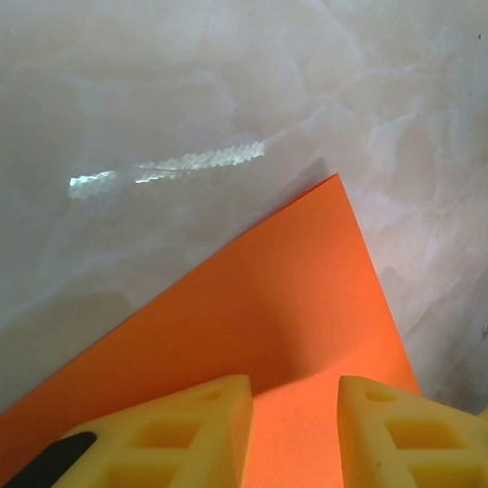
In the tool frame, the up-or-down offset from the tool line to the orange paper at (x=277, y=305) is 0.7 inches up.
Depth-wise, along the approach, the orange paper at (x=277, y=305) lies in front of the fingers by 0.3 inches.
